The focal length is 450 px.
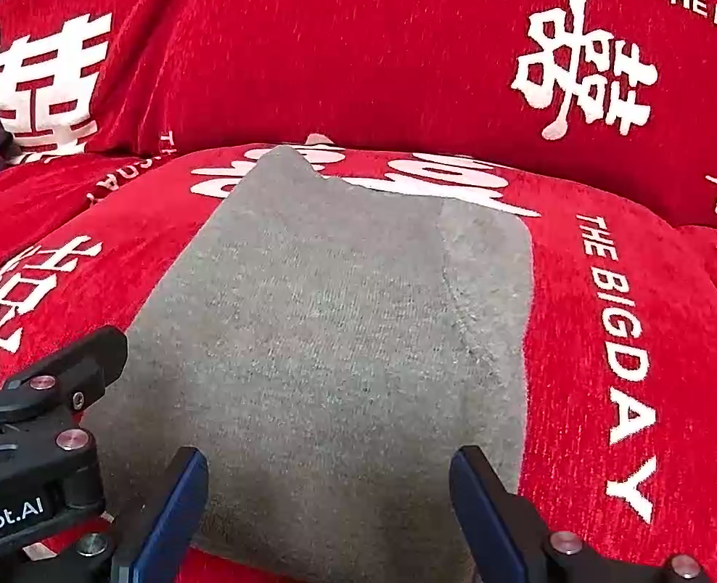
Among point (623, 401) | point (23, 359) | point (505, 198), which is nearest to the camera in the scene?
point (623, 401)

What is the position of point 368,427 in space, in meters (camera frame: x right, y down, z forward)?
(0.004, 0.054, 0.172)

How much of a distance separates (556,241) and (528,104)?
8.52 inches

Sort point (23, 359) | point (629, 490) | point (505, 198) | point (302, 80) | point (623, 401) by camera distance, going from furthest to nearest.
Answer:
point (302, 80)
point (505, 198)
point (23, 359)
point (623, 401)
point (629, 490)

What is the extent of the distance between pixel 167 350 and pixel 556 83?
511 mm

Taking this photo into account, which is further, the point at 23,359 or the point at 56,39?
the point at 56,39

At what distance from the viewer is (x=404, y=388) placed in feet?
0.598

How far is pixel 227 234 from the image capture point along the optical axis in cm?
25.8

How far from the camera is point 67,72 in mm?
587

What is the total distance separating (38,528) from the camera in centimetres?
6.3

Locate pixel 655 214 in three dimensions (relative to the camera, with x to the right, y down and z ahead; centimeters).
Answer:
(42.3, -12.1, 53.0)

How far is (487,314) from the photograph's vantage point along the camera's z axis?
8.09 inches

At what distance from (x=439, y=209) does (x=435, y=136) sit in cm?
28.6

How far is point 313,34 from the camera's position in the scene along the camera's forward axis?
0.500 m

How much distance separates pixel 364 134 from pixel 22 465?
56.5 cm

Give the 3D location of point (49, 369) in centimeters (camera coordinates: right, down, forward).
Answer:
(-8.2, 1.9, 9.7)

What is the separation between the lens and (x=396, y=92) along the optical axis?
0.518 m

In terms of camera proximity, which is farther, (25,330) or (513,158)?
(513,158)

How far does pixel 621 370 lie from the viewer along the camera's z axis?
0.248m

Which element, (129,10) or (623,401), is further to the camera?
(129,10)

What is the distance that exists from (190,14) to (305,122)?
0.253m

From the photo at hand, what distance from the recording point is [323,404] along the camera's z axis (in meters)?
0.180

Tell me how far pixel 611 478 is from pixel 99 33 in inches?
33.50
